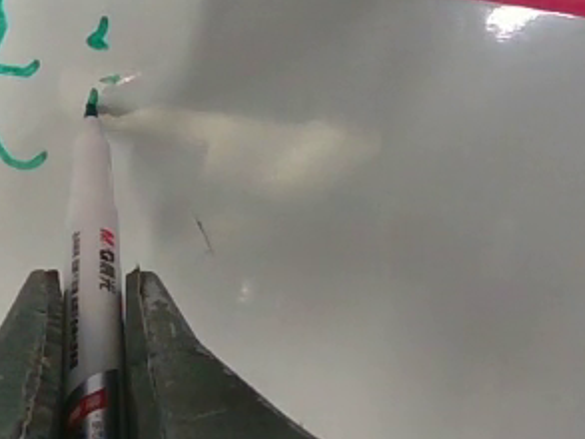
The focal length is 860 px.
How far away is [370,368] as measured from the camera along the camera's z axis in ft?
0.702

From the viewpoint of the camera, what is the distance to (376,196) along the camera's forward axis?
0.635 feet

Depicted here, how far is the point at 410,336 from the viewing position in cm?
21.0

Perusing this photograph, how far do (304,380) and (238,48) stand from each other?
0.277 ft

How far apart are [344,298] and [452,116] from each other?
0.049 meters

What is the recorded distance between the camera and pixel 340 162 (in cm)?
19.0

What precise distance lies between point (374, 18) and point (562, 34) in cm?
3.5

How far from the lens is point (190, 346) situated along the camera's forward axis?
105 millimetres

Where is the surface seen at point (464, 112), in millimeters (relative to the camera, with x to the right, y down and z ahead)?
(33, -22, 185)

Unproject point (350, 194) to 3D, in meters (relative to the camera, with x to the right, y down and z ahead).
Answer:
(0.011, -0.006, 0.193)

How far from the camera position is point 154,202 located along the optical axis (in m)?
0.195

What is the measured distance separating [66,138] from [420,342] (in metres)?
0.094

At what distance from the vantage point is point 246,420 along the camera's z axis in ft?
0.275

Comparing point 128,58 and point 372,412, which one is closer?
point 128,58

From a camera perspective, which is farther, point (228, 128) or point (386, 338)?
point (386, 338)

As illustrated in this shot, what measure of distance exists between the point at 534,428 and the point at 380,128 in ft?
0.279

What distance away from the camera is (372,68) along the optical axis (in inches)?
7.09

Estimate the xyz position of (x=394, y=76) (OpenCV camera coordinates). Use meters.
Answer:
(0.019, -0.029, 0.181)

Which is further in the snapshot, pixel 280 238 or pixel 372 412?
pixel 372 412

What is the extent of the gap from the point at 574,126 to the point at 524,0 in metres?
0.028

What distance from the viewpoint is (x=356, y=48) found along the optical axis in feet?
0.585
